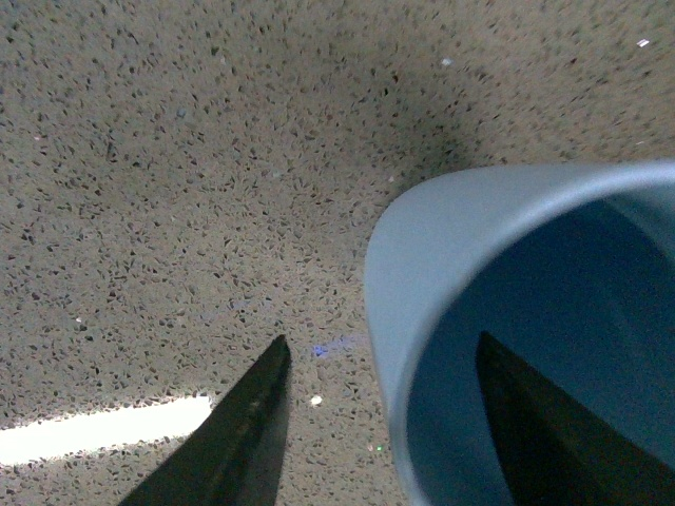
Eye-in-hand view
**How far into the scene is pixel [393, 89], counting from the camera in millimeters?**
152

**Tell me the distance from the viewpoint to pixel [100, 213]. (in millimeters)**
152

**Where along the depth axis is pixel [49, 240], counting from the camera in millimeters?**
152

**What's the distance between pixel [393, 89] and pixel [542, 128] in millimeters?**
59

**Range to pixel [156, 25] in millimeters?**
143

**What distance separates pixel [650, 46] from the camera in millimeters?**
156

